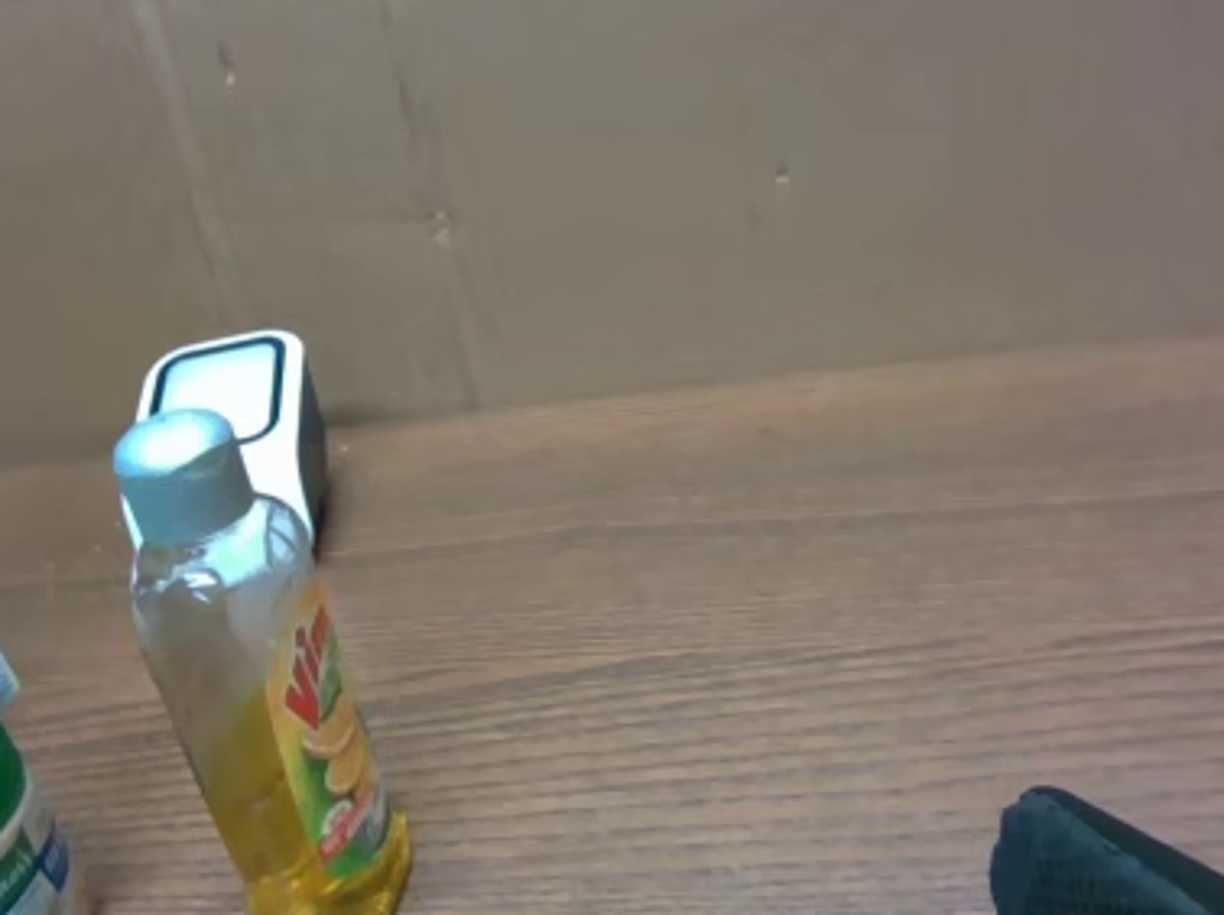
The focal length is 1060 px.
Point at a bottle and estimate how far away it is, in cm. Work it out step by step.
Position in the image: (232, 618)
Edges: (170, 712), (339, 654)
Size in the image = √((339 - 170)² + (712 - 654)²) = 179 px
Actual size ≈ 4.6 cm
Distance from the camera = focal length × actual size / size in the image = 1060 × 4.6 / 179 = 27.2 cm
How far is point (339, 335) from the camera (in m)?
0.654
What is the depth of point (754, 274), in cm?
58.7
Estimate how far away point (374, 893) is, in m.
0.310
